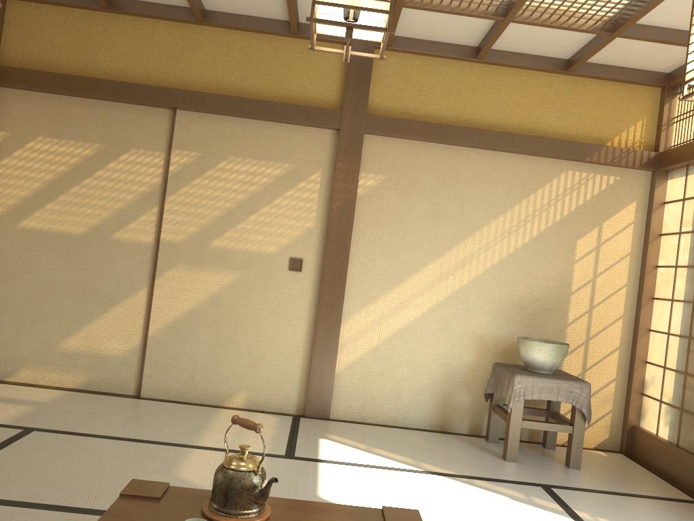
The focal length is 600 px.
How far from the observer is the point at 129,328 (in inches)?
183

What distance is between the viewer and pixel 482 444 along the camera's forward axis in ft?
14.5

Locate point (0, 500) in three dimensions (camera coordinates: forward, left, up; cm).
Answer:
(255, 147, -102)

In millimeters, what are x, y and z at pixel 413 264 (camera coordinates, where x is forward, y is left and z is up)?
(4701, -522, -29)

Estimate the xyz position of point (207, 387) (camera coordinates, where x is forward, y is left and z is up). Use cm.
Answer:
(464, 107, -98)

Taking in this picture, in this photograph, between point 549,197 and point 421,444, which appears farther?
point 549,197

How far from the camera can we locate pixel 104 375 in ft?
15.2

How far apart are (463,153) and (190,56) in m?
2.25

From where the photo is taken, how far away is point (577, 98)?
476 cm

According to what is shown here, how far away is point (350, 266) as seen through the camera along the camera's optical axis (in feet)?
15.4

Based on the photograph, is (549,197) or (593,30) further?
(549,197)

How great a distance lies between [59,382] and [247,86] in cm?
270

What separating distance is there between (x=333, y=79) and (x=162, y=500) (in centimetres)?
354

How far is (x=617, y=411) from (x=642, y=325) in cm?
71

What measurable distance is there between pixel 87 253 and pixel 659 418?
4469 millimetres

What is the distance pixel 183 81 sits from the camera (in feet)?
15.2

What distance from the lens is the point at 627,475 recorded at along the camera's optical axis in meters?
4.08

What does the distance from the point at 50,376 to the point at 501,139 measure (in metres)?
3.93

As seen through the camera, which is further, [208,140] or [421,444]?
[208,140]

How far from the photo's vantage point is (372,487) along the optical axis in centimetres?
326

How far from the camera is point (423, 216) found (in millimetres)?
4707
